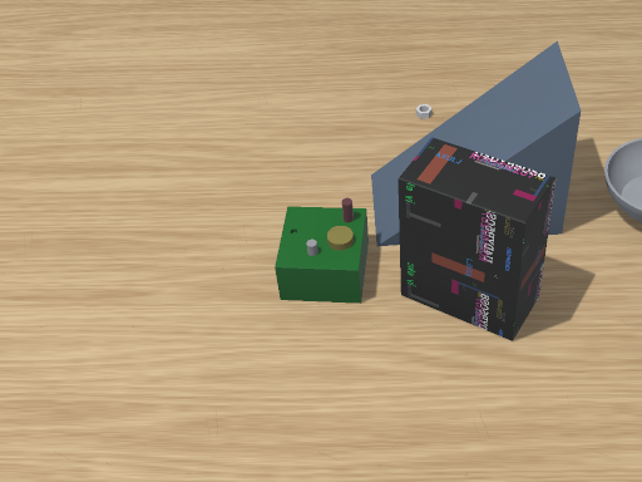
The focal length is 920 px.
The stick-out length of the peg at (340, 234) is 0.7 centimetres.
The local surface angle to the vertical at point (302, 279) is 0 deg.
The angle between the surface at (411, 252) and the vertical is 0 deg.
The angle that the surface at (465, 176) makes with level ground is 0 deg.
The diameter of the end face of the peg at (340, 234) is 2.0 centimetres.
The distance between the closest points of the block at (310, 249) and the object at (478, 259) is 3.0 centimetres.
